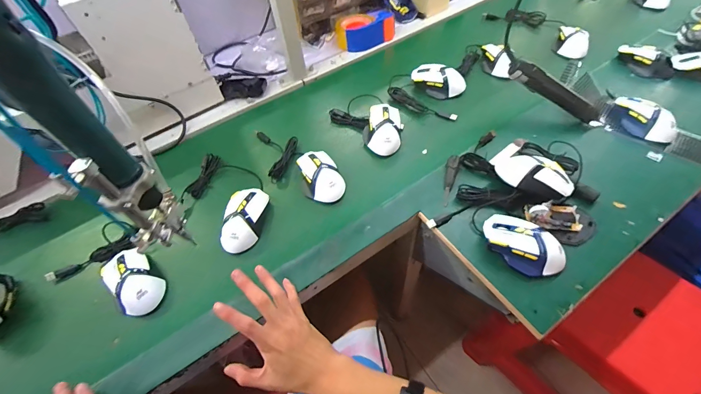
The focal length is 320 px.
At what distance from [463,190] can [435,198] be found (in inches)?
1.92

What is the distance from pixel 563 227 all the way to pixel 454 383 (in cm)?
82.9

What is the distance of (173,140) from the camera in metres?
0.722

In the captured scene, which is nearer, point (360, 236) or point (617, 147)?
point (360, 236)

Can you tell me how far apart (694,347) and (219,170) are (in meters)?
0.971

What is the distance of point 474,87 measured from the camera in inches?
28.99

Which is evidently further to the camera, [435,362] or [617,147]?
[435,362]

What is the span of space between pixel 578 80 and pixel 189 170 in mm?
846

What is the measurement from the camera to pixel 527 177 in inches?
20.01

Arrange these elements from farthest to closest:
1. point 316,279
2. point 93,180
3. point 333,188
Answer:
point 333,188
point 316,279
point 93,180

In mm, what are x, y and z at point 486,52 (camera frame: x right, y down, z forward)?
(333, -354, 785)

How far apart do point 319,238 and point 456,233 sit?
23.1 centimetres

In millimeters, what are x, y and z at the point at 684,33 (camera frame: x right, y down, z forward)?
(809, -396, 776)

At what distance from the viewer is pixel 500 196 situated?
1.736 ft

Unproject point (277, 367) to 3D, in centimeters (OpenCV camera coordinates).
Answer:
(-9.5, 22.0, 41.3)

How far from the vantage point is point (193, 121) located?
2.422ft

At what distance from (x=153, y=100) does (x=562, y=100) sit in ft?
2.681

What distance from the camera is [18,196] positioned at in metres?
0.682

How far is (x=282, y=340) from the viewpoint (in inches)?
16.16

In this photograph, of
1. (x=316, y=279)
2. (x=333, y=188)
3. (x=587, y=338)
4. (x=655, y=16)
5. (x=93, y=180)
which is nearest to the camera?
(x=93, y=180)

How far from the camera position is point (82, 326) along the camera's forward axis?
0.498m

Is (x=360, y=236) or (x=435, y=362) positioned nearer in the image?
(x=360, y=236)

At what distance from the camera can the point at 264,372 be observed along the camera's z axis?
0.413 meters
